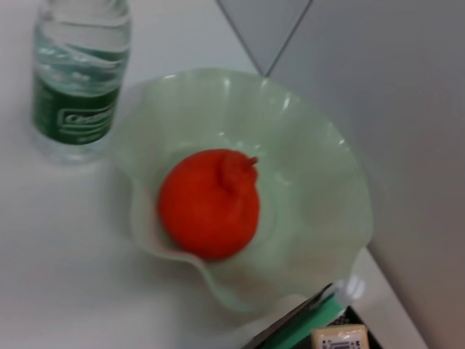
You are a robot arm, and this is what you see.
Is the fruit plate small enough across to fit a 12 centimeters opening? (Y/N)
N

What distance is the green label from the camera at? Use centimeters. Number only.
30.5

